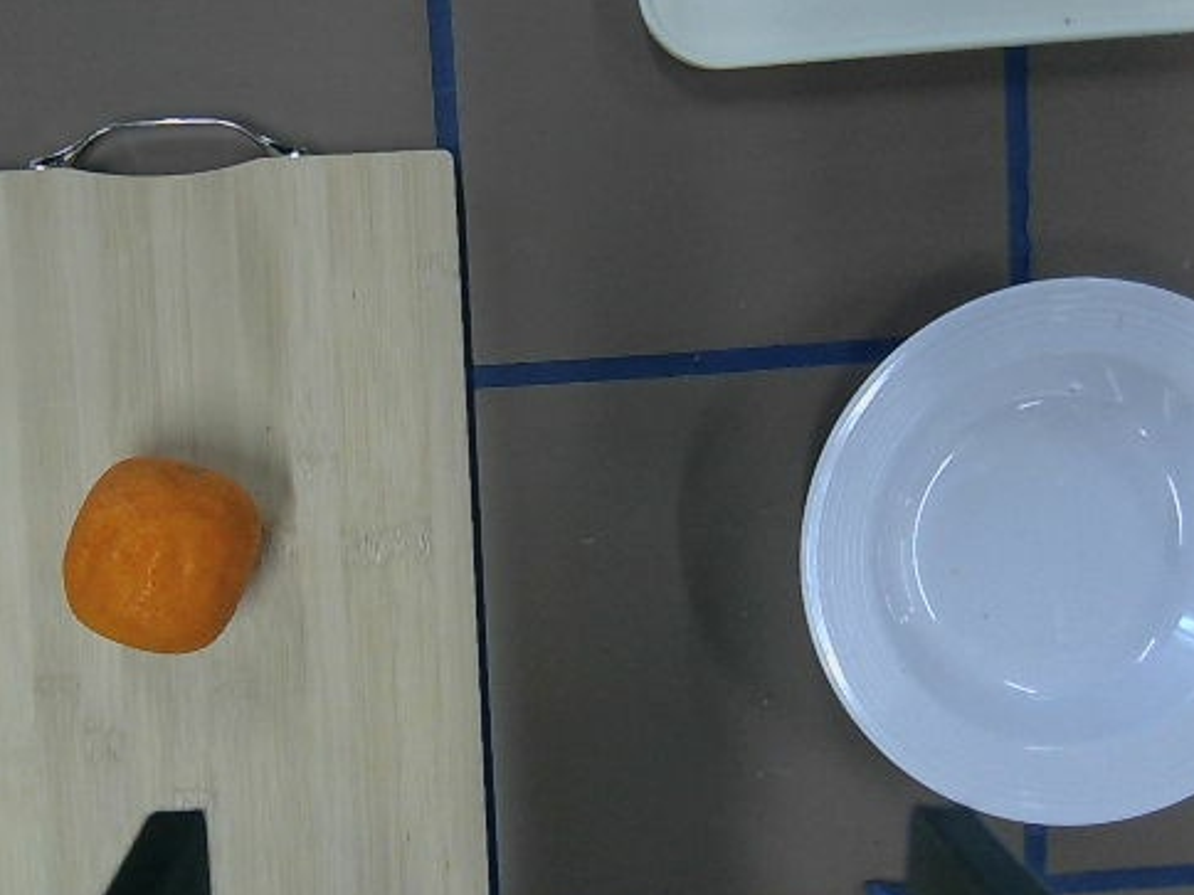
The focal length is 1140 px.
the orange at (166, 538) width: 70 mm.
estimated 3D distance, the plate at (1010, 551) to the orange at (166, 538): 357 mm.
the plate at (1010, 551) camera depth: 496 mm.
